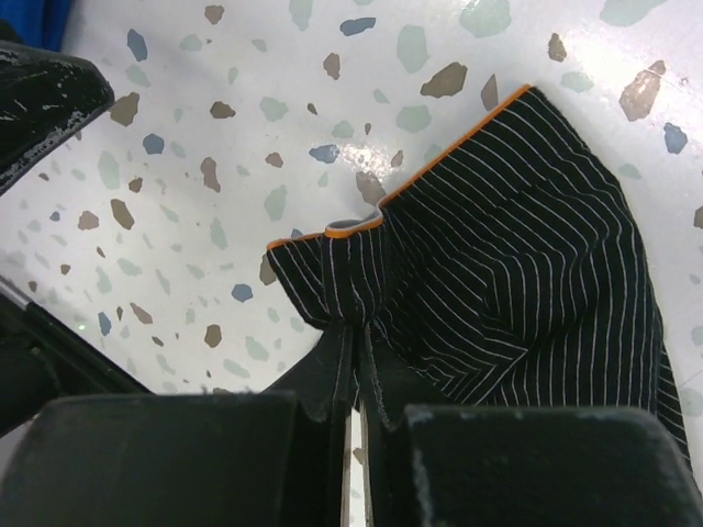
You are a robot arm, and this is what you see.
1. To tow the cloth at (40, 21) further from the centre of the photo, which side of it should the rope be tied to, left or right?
Left
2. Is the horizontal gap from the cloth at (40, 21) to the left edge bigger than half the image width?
No
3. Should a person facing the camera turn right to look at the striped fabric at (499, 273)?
No
